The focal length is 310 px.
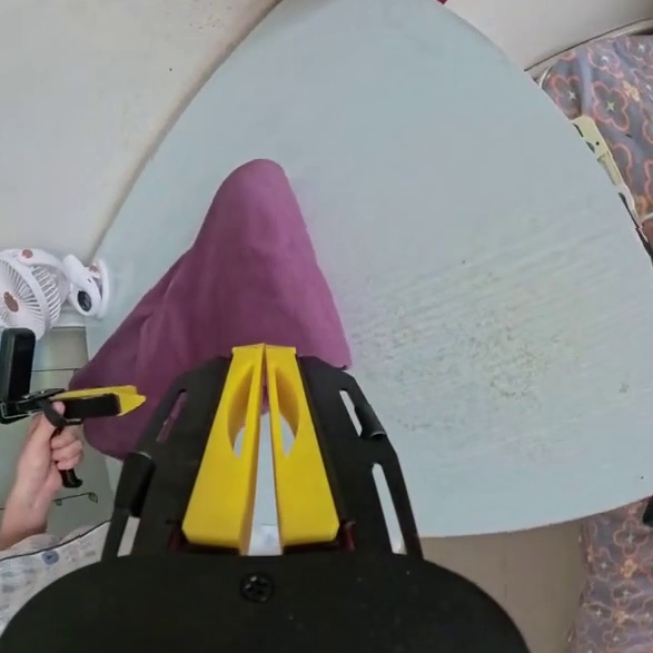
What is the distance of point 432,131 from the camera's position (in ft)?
0.688

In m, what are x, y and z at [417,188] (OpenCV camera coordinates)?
(0.071, -0.102, 0.220)

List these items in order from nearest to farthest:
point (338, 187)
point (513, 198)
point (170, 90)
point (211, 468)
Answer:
point (211, 468)
point (513, 198)
point (338, 187)
point (170, 90)

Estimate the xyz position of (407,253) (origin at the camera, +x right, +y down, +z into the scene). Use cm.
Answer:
(6.1, -5.4, 22.6)

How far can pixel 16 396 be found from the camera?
0.758 feet

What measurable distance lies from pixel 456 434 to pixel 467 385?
0.115 ft

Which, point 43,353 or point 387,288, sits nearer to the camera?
point 387,288

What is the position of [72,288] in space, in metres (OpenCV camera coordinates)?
(-0.561, -0.095, 0.538)

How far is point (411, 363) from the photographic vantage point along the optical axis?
0.225 metres

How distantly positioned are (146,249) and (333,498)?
533 mm

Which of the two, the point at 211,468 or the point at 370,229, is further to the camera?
the point at 370,229

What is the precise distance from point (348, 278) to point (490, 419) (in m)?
0.149

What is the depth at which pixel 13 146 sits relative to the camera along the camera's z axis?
0.944 ft

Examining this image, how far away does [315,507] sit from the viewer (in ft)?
0.205

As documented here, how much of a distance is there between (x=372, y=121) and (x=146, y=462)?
11.18 inches

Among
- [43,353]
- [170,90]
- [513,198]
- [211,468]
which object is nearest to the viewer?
[211,468]

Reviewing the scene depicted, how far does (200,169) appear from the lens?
374 millimetres

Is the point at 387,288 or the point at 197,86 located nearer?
the point at 387,288

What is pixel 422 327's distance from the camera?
221 millimetres

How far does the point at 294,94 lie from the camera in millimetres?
282

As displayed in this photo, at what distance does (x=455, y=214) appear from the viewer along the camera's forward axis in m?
0.205

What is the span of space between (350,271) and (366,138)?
4.58 inches

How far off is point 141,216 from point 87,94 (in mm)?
240
